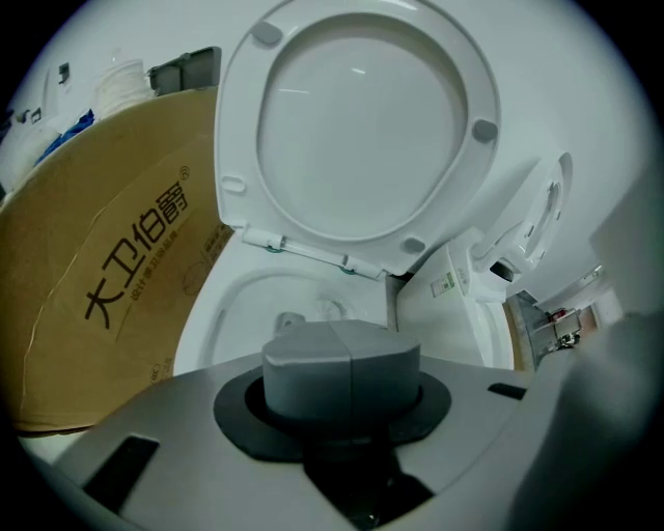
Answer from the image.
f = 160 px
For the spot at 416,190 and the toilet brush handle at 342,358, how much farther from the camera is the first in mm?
137
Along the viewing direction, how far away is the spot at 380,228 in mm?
236
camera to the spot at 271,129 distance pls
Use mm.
147
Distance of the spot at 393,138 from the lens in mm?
149
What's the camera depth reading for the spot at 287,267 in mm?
306
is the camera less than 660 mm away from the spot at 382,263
Yep.
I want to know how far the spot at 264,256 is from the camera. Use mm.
294
